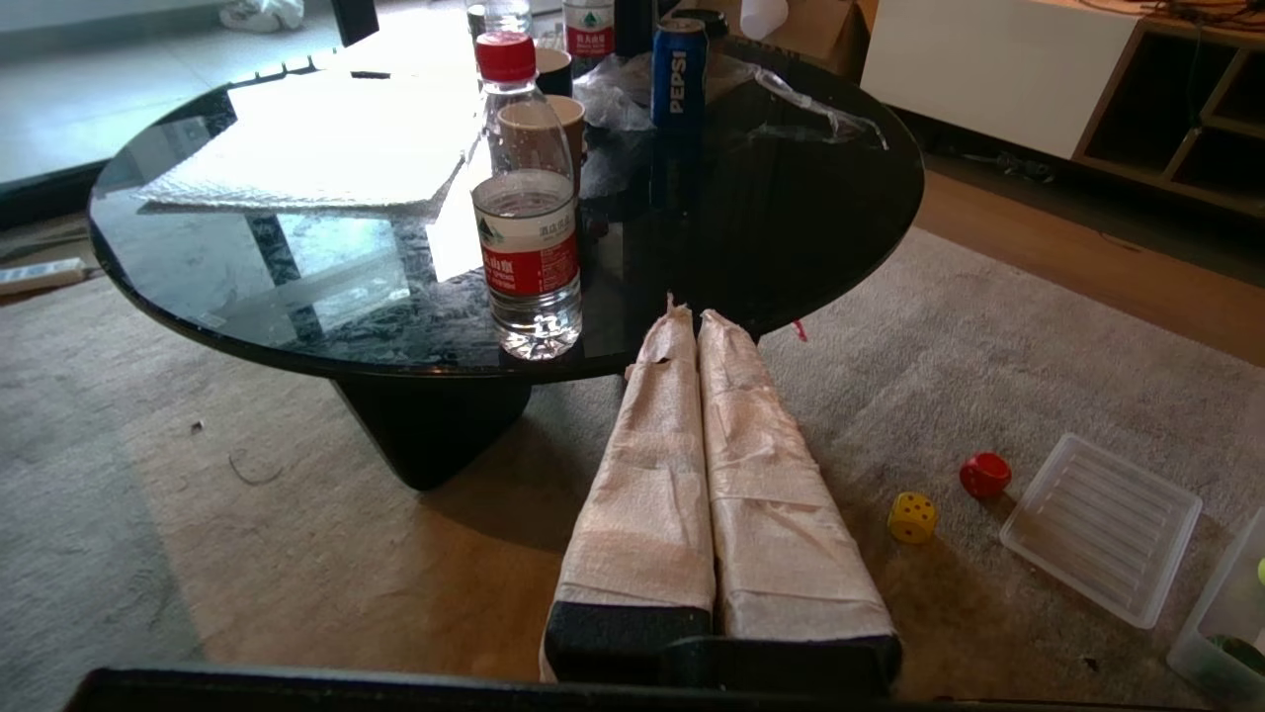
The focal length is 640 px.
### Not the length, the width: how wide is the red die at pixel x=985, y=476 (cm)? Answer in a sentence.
It measures about 6.6cm.

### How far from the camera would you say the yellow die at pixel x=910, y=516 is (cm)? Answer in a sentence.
It's about 85.5cm away.

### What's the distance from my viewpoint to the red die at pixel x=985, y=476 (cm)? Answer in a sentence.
I'd estimate 90.8cm.

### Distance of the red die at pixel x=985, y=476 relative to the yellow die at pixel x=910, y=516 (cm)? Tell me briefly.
Around 14.8cm.

